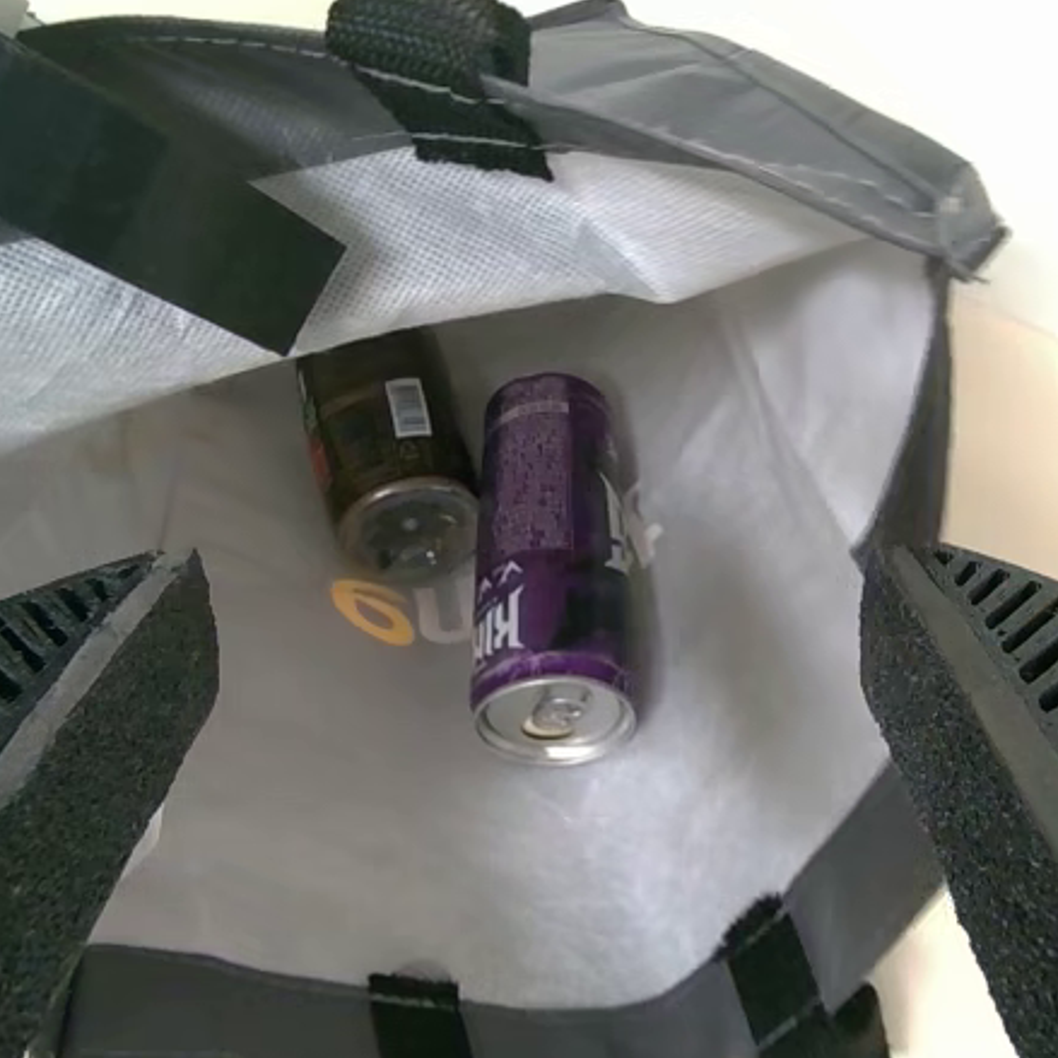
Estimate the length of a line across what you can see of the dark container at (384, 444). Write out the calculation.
True size ≈ 6.1 cm
Edge pixels: (318, 481), (461, 438)
Size in pixels = √((461 − 318)² + (481 − 438)²) = 149 px
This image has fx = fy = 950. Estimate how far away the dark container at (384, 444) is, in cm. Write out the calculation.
Depth = focal length × true size ÷ size in pixels = 950 × 6.1 ÷ 149 = 38.9 cm
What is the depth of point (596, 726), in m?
0.307
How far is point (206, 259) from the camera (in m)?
0.152
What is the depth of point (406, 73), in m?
0.165
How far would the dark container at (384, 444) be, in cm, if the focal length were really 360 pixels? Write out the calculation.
Depth = focal length × true size ÷ size in pixels = 360 × 6.1 ÷ 149 = 14.7 cm
